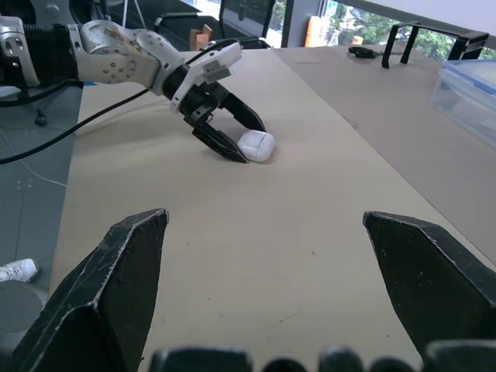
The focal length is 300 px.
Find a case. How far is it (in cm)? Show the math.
Pixel: (256, 145)
Opposite edges: (238, 142), (273, 149)
Size in the image = √((273 - 238)² + (149 - 142)²) = 36 px
Real size ≈ 4.4 cm
Depth = focal length × real size / size in the image = 300 × 4.4 / 36 = 36.7 cm
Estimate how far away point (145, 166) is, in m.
0.353
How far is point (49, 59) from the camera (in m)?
0.315
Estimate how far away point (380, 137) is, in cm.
43.3
